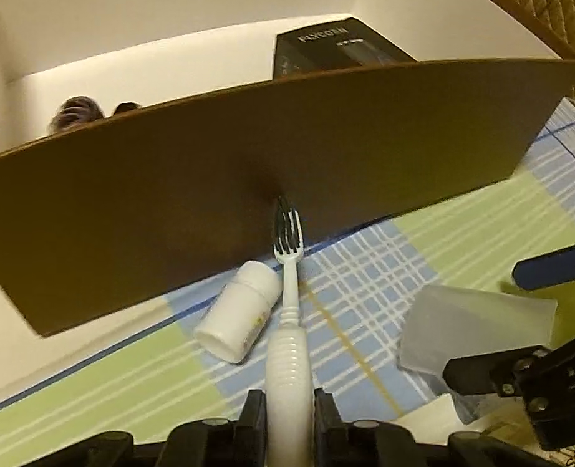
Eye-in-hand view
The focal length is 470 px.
camera range to the surface at (512,185) ... 0.332 m
camera range to the surface at (425,361) ... 0.226 m
camera range to the surface at (413,146) ... 0.235 m
camera range to the surface at (42,191) ... 0.145 m
camera range to the surface at (425,198) ... 0.292 m
camera range to the surface at (545,61) ... 0.221 m
